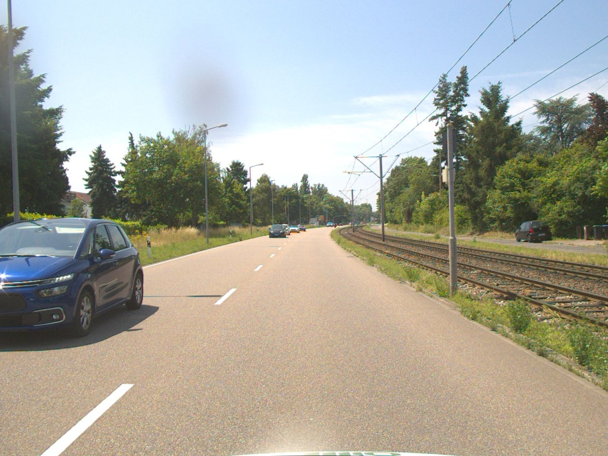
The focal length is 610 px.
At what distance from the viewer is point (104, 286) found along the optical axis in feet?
30.3

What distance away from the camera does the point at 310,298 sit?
13.0 metres

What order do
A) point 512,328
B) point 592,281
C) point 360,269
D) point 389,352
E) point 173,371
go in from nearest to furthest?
point 173,371, point 389,352, point 512,328, point 592,281, point 360,269

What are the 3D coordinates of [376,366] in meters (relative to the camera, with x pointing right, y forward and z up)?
(0.78, 6.69, -1.44)

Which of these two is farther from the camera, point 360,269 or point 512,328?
point 360,269

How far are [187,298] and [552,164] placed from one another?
147 ft

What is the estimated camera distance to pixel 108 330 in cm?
894

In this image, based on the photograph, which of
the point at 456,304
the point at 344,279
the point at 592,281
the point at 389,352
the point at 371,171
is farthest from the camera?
the point at 371,171

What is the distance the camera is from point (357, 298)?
41.9 feet

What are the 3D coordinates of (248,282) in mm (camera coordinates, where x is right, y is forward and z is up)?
(-1485, 16392, -1380)

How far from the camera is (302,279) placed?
17360 millimetres

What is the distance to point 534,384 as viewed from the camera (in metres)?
5.90

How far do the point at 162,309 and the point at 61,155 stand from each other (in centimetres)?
2783

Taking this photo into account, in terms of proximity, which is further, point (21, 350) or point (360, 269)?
point (360, 269)

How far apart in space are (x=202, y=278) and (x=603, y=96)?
4086 centimetres

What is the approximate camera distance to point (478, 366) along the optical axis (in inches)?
262

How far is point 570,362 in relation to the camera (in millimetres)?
6671

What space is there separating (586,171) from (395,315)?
36921 mm

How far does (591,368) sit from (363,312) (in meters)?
4.73

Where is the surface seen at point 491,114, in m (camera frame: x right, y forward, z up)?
(19.51, 63.31, 11.22)

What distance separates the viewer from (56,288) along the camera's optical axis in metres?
8.71

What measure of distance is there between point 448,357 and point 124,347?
13.0 feet

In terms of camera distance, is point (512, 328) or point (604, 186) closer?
point (512, 328)
